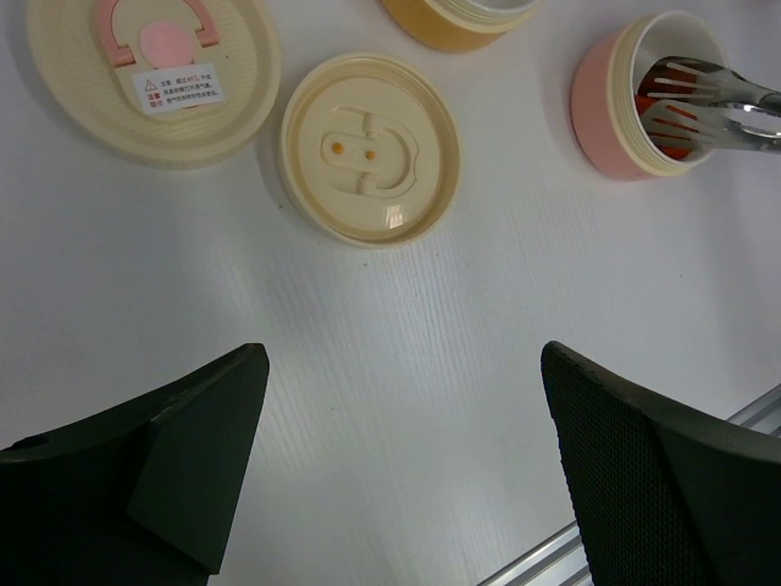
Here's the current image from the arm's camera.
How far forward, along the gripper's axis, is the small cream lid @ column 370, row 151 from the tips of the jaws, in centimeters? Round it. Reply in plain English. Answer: The forward distance from the fingertips along the approach axis to the small cream lid @ column 370, row 151 is 17 cm.
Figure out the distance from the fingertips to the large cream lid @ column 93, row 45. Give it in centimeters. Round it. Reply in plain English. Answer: Measured from the fingertips, the large cream lid @ column 93, row 45 is 22 cm away.
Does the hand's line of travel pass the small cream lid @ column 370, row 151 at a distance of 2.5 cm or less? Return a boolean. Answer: False
